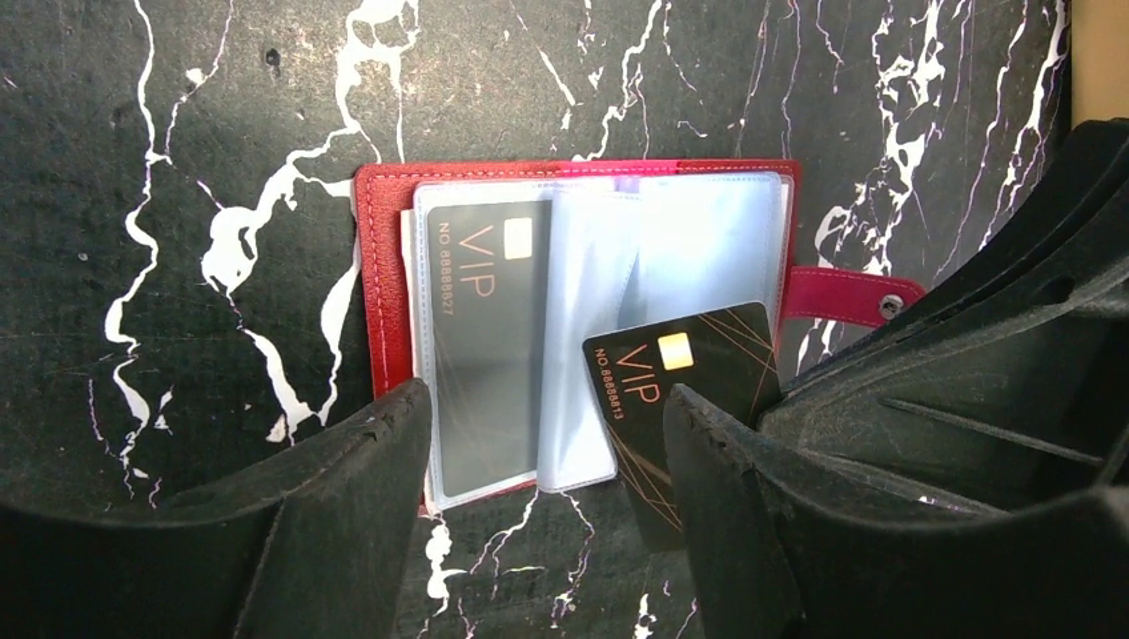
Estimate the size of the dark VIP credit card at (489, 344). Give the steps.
Real size ≈ 8.7 cm
Edges: (489, 204), (489, 485)
Apparent size = 485 − 204 = 281 px
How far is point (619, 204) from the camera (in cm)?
17.1
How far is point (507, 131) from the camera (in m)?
0.160
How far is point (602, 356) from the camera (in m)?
0.168
